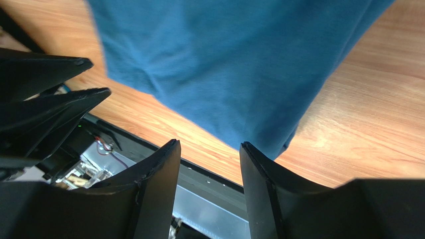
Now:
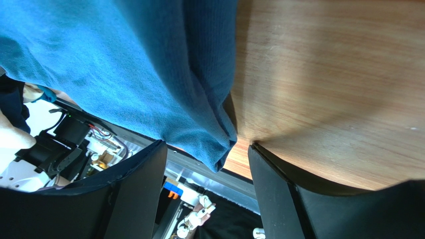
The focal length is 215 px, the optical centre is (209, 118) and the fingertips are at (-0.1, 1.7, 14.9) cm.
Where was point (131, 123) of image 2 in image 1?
[201, 123]
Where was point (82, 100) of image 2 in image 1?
[170, 96]
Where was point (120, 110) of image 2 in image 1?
[197, 110]
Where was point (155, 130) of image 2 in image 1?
[220, 132]
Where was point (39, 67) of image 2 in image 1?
[136, 70]
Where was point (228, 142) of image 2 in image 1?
[282, 144]
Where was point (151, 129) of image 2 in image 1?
[216, 131]
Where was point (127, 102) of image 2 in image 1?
[210, 103]
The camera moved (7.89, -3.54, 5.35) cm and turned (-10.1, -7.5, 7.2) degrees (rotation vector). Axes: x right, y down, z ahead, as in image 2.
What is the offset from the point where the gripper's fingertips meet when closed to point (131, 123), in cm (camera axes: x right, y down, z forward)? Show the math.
Match in image 1: (201, 123)
Lens distortion: small
Corrected for the turn = (201, 123) rotated by (10.1, 7.5, -7.2) degrees = (228, 84)
Parallax in x = 228 − 131 = 97 px
Pixels from centre = 228 − 209 = 19 px
Depth = (focal length × move right − pixels from centre × move ahead) ÷ parallax = (215 × 7.89 − 19 × 5.35) ÷ 97 = (1696.35 − 101.65) ÷ 97 = 1594.7 ÷ 97 = 16.4 cm
Right of the camera = (x − centre x) × depth ÷ focal length = (131 − 209) × 16.4 ÷ 215 = -5.9 cm
Down from the camera = (y − centre y) × depth ÷ focal length = (123 − 118) × 16.4 ÷ 215 = 0.4 cm
Offset = (right, down, depth) − fingertips = (-5.9, 0.4, 16.4) − (-0.1, 1.7, 14.9) = (-5.8, -1.3, 1.5) cm
Is that point where the fingertips would close? no
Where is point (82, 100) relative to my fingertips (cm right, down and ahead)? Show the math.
Match in image 1: (170, 96)
Lens distortion: small
Corrected for the turn = (170, 96) rotated by (10.1, 7.5, -7.2) degrees = (193, 61)
Parallax in x = 193 − 82 = 111 px
Pixels from centre = 193 − 209 = -16 px
Depth = (focal length × move right − pixels from centre × move ahead) ÷ parallax = (215 × 7.89 − (-16) × 5.35) ÷ 111 = (1696.35 − (-85.6)) ÷ 111 = 1781.95 ÷ 111 = 16.1 cm
Right of the camera ≈ -9.7 cm
Down from the camera ≈ -1.4 cm
Offset = (right, down, depth) − fingertips = (-9.7, -1.4, 16.1) − (-0.1, 1.7, 14.9) = (-9.6, -3.1, 1.2) cm
Is that point where the fingertips would close? no
